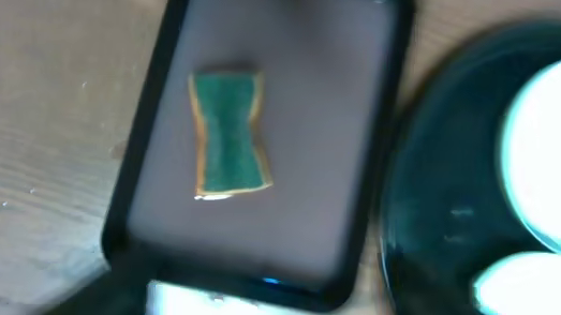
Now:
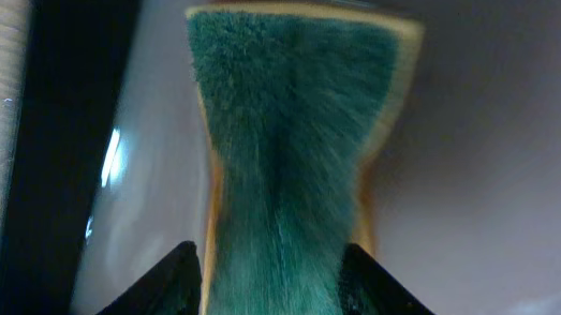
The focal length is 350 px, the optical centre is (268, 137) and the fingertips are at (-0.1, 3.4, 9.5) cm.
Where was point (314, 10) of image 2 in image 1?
[229, 74]
